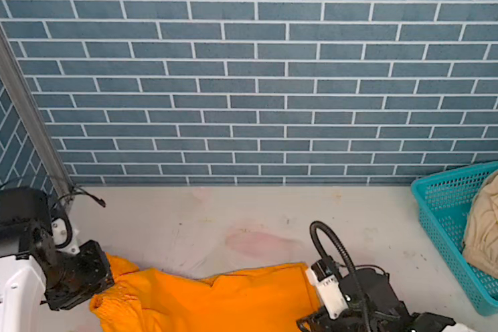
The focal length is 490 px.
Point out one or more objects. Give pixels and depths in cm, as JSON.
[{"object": "teal plastic basket", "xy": [443, 199], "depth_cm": 116.7}]
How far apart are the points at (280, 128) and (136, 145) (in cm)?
35.3
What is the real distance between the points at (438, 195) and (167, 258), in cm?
64.4
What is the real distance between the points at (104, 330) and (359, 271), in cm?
41.1
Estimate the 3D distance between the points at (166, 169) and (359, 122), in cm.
49.7
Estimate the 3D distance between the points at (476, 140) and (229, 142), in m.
0.59
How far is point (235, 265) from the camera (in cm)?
110.4
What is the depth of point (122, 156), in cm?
122.7
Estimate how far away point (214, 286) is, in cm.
102.0
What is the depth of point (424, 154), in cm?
121.6
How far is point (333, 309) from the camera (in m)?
0.77
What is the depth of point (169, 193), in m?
1.25
